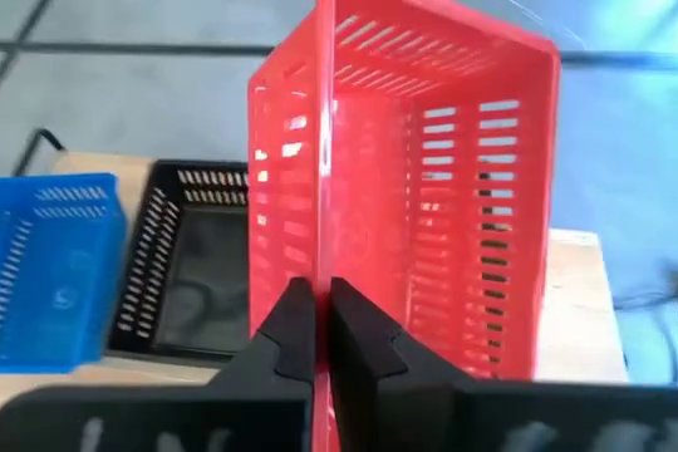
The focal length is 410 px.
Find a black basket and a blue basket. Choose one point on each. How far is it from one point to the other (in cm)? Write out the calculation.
Black basket: at (178, 324), depth ≈ 33.0 cm
Blue basket: at (25, 303), depth ≈ 33.8 cm
Offset in the image plane ≈ 13.2 cm
Depth offset = 33.8 − 33.0 = 0.8 cm
Straight-line distance = √(offset in the image plane² + depth offset²) = √(13.2² + 0.8²) = 13.2 cm
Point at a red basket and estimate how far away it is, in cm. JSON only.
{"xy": [402, 93], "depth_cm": 19.9}
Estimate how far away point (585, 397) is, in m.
0.04
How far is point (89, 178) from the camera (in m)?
0.34
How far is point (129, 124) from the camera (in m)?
1.64
